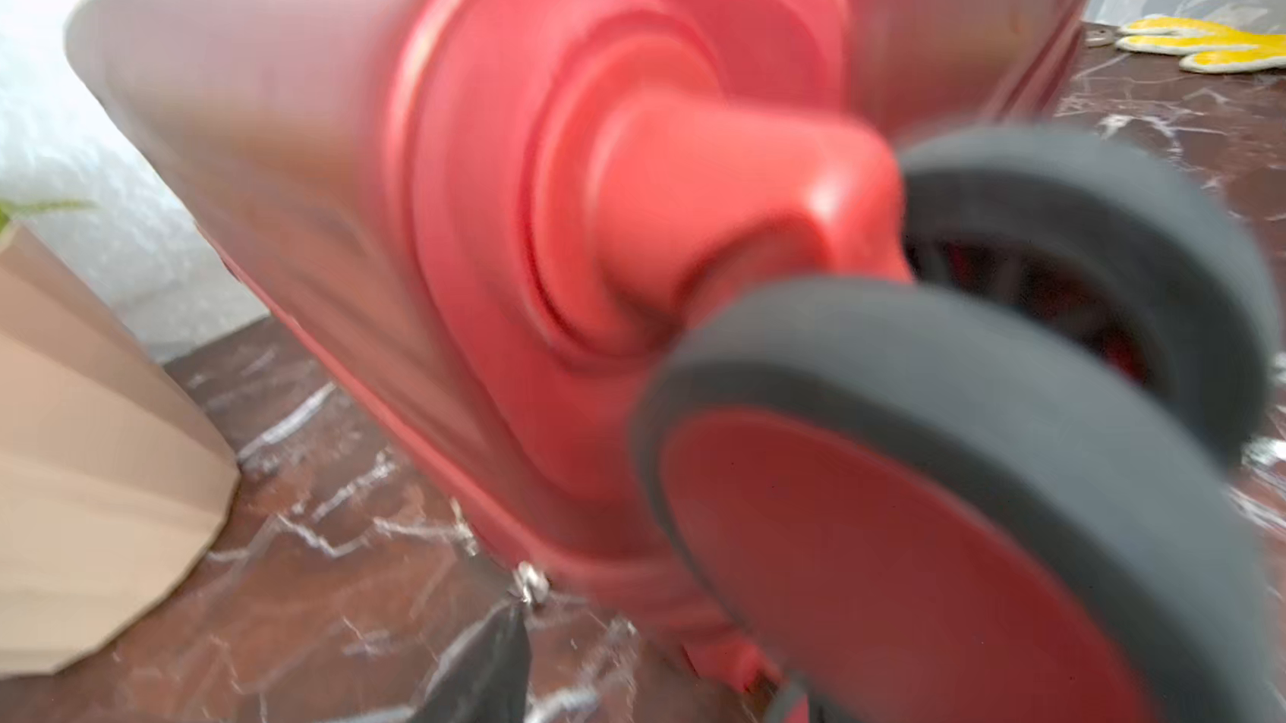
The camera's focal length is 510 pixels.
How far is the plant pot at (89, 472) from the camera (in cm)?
27.3
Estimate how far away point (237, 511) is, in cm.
34.9
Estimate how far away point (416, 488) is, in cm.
33.0
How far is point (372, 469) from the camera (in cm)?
34.9
